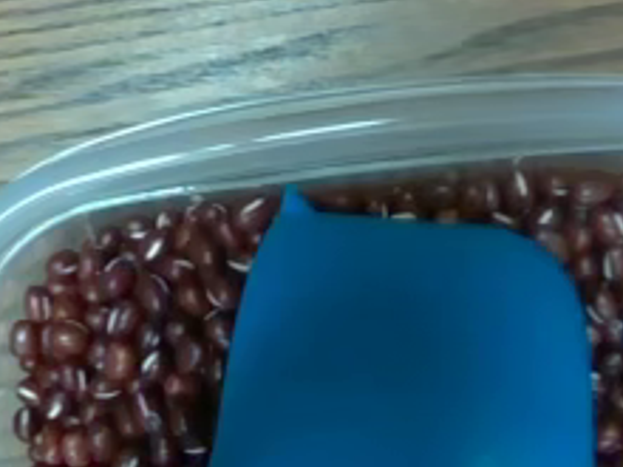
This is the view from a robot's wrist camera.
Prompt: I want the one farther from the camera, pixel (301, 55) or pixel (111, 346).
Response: pixel (301, 55)

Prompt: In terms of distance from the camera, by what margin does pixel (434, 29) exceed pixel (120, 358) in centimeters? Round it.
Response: 5

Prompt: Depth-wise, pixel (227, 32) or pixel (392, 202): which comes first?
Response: pixel (392, 202)

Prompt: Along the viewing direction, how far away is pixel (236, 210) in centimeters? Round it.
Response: 17

